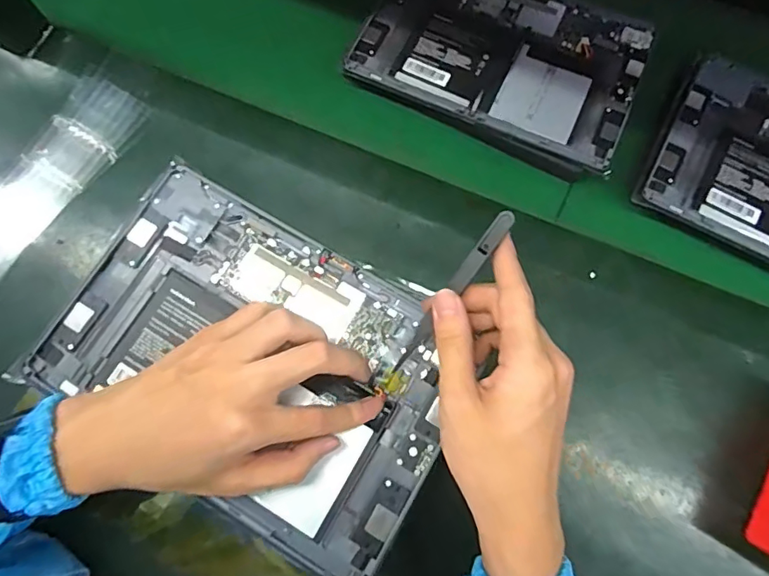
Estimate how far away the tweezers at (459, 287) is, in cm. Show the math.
Opposite edges: (512, 213), (395, 372)
Real size across the line of sight: about 11.6 cm
Apparent size = sqrt((512 - 395)^2 + (372 - 213)^2) = 197 px
Focal length: about 510 px
Depth = focal length * real size / apparent size = 510 * 11.6 / 197 = 30.0 cm
